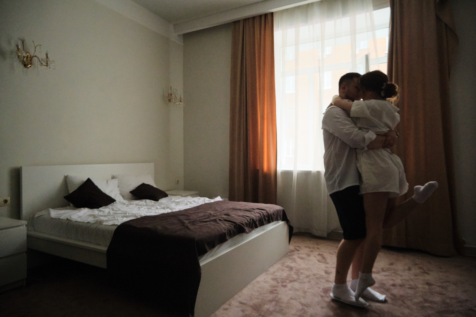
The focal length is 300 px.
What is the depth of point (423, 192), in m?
2.035
